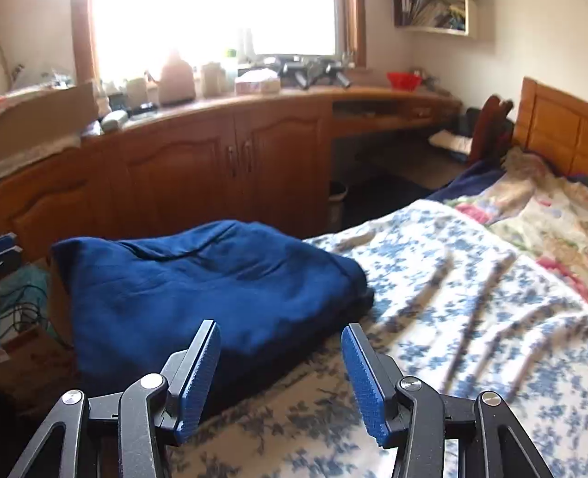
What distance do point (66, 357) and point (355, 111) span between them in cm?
132.7

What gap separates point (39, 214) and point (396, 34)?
6.909 feet

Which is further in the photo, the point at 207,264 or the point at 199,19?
the point at 199,19

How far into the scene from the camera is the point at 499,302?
0.408 m

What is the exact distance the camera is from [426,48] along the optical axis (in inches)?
59.81

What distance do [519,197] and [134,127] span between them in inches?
48.41

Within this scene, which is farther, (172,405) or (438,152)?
(438,152)

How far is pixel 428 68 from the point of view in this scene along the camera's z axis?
5.231ft

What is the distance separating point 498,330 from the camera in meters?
0.351

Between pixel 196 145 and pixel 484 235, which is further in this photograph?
pixel 196 145

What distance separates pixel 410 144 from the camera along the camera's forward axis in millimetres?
1395

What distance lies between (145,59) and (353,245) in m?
0.998

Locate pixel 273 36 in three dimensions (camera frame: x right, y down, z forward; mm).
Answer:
(-91, -1028, 1175)

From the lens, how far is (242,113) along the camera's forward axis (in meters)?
0.774

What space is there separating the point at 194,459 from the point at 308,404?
0.475 ft

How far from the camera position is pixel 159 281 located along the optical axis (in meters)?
0.289

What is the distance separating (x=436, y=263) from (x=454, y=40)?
71.83 inches

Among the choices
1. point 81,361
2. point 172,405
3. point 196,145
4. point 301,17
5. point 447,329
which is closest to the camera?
point 172,405

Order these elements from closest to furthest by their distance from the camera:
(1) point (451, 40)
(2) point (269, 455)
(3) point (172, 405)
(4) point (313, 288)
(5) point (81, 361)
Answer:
(3) point (172, 405)
(5) point (81, 361)
(2) point (269, 455)
(4) point (313, 288)
(1) point (451, 40)

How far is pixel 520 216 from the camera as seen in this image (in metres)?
0.685

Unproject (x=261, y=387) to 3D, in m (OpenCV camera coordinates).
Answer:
(-0.036, 0.169, 0.291)

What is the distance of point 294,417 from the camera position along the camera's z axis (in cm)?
26.8

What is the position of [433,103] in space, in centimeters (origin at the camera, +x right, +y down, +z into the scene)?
(80.6, -78.4, 136.1)
